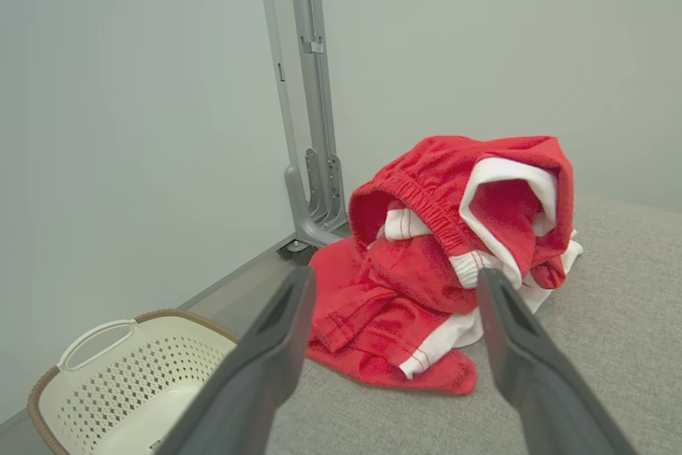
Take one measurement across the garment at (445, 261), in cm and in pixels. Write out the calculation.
Actual span: about 17.1 cm
Edge pixels: (442, 390), (449, 136)
Apparent span = sqrt((449 - 442)^2 + (390 - 136)^2) = 254 px
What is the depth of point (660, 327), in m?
0.289
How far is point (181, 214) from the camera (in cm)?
72.8
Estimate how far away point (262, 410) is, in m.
0.073
